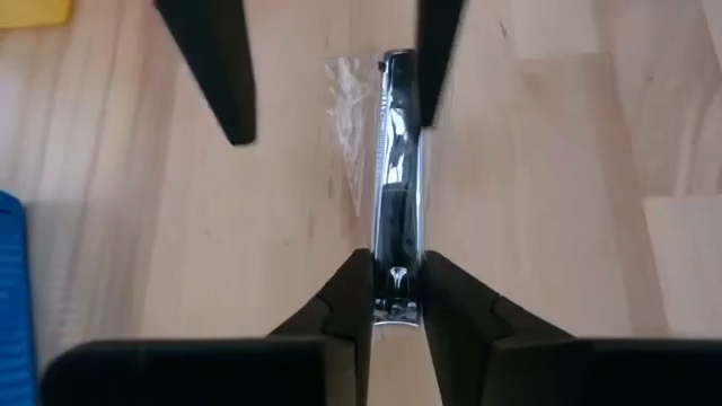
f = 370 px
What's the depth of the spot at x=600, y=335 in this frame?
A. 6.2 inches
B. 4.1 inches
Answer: A.
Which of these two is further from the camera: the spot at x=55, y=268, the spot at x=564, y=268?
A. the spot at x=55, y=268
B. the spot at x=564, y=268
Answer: A.
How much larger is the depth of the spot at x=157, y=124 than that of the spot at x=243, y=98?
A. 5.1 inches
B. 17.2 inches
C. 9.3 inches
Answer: A.
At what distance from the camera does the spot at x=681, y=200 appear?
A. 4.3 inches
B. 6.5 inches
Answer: B.
